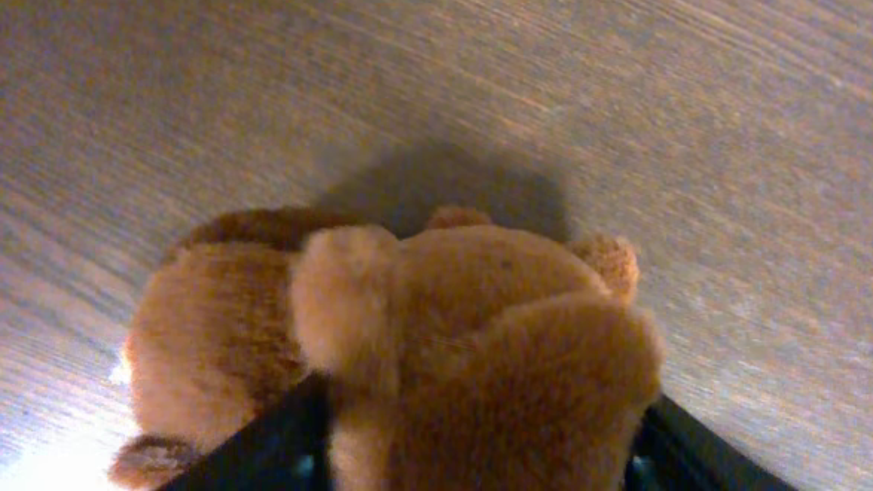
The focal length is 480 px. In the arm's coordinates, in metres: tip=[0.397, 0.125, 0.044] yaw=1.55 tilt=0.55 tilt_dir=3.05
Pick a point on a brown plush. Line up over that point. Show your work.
Brown plush: at (470, 329)
Going straight down, the gripper lands at: (472, 395)
Offset right in the image ≈ -0.001 m
Offset up in the image ≈ 0.015 m
Image right, in the arm's axes = (cos(yaw), sin(yaw)) = (cos(1.55), sin(1.55)) = (0.021, 1.000)
Image up, in the arm's axes = (-sin(yaw), cos(yaw)) = (-1.000, 0.021)
Move = offset right × image right + offset up × image up = -0.001 × (0.021, 1.000) + 0.015 × (-1.000, 0.021) = (-0.015, -0.001) m
Target = tip + move = (0.397, 0.125) + (-0.015, -0.001) = (0.382, 0.124) m
Length of the move = √((-0.015)² + (-0.001)²) = 0.015 m
Lined up already (within 0.02 m)? 0.015 < 0.02, so yes
